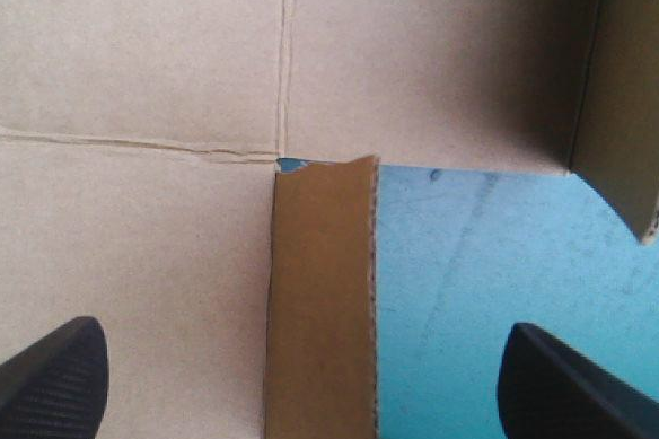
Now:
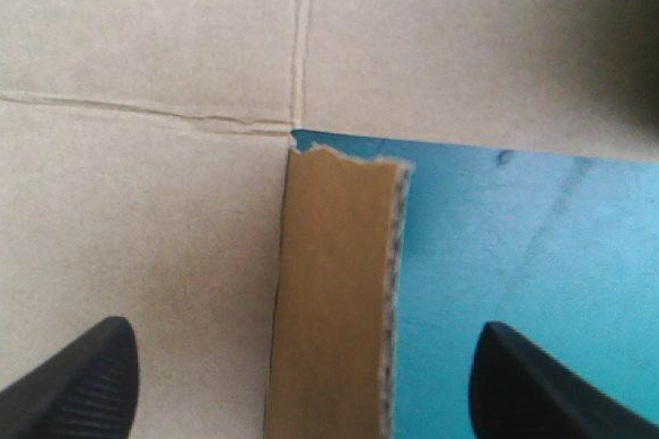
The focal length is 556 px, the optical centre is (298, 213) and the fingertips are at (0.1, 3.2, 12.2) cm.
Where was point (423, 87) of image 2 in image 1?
[374, 124]
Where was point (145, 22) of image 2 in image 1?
[165, 80]
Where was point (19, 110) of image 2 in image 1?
[62, 148]
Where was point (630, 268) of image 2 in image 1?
[533, 256]
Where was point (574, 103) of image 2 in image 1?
[481, 133]
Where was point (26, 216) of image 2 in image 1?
[65, 233]
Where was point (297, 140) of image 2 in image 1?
[281, 166]
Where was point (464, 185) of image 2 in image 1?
[407, 197]
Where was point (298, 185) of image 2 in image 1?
[285, 196]
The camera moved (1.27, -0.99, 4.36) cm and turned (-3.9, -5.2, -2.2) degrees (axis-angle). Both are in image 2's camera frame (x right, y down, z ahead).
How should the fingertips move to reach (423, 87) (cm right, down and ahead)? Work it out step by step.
In image 1: (374, 124)
Lens distortion: small
Corrected for the turn = (374, 124) rotated by (3.9, 5.2, 2.2) degrees = (432, 87)
Disparity in x = 432 - 423 = 9 px, too small to triangulate
Depth by eye ≈ 14.2 cm
Right of the camera = (x - centre x) × depth / focal length = (423 - 298) × 14.2 / 556 = 3.2 cm
Down from the camera = (y - centre y) × depth / focal length = (87 - 213) × 14.2 / 556 = -3.2 cm
From the fingertips = (right, down, depth) - fingertips = (3.2, -3.2, 14.2) - (0.1, 3.2, 12.2) = (3.1, -6.4, 2.0) cm
Is that point where the fingertips would close? no
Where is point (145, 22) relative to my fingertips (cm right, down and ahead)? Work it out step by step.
In image 1: (165, 80)
Lens distortion: small
Corrected for the turn = (165, 80) rotated by (3.9, 5.2, 2.2) degrees = (221, 38)
Disparity in x = 221 - 145 = 76 px
Pixels from centre = 221 - 298 = -77 px
Depth = (focal length × move right - pixels from centre × move ahead) / disparity = (556 × 1.27 - (-77) × 4.36) / 76 = (706.12 - (-335.72)) / 76 = 1041.84 / 76 = 13.7 cm
Right of the camera = (x - centre x) × depth / focal length = (145 - 298) × 13.7 / 556 = -3.8 cm
Down from the camera = (y - centre y) × depth / focal length = (22 - 213) × 13.7 / 556 = -4.7 cm
From the fingertips = (right, down, depth) - fingertips = (-3.8, -4.7, 13.7) - (0.1, 3.2, 12.2) = (-3.9, -7.9, 1.5) cm
Is that point where the fingertips would close? no
